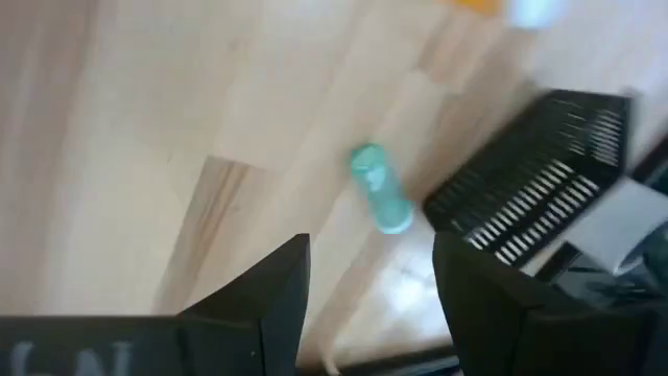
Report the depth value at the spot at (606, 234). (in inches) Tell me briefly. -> The spot at (606, 234) has a depth from the camera of 14.4in.
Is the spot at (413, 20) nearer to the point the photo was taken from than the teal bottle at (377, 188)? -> yes
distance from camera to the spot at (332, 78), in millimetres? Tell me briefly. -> The range from the camera to the spot at (332, 78) is 176mm.
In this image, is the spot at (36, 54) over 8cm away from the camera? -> yes
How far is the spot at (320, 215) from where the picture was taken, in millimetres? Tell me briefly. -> Measured from the camera, the spot at (320, 215) is 234mm away.
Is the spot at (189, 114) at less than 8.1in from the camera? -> yes
